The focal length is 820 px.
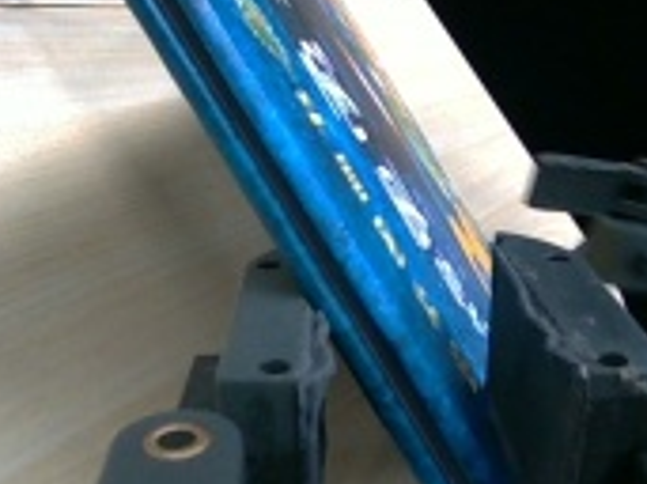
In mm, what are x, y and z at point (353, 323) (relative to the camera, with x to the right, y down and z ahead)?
(4, 10, 102)

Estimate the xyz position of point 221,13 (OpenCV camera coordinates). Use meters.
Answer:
(-0.014, -0.031, 0.112)

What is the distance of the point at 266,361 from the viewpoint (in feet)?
0.273

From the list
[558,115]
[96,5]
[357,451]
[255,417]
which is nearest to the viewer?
[255,417]

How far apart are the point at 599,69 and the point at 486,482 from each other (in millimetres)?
986

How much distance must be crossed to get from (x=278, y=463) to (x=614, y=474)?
3.3 centimetres

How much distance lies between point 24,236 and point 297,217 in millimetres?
130

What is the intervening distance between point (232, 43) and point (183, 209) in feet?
0.515

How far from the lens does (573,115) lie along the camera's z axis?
3.384ft

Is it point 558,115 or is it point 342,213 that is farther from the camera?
point 558,115

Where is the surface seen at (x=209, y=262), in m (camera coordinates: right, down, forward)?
(-0.035, 0.006, 0.255)

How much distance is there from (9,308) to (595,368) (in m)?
0.157

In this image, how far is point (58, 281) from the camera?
0.212 metres

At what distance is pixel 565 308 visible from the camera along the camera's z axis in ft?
0.298

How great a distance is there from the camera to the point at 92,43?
26.9cm

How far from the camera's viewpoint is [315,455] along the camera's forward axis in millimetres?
83

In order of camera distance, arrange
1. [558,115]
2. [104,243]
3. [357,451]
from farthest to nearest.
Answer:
[558,115], [357,451], [104,243]

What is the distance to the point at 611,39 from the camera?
98.6cm

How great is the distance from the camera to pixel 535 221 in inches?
18.64

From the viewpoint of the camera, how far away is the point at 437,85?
471mm

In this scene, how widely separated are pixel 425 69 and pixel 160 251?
27.0 cm

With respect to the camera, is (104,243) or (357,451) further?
(357,451)

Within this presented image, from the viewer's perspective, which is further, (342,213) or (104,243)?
(104,243)
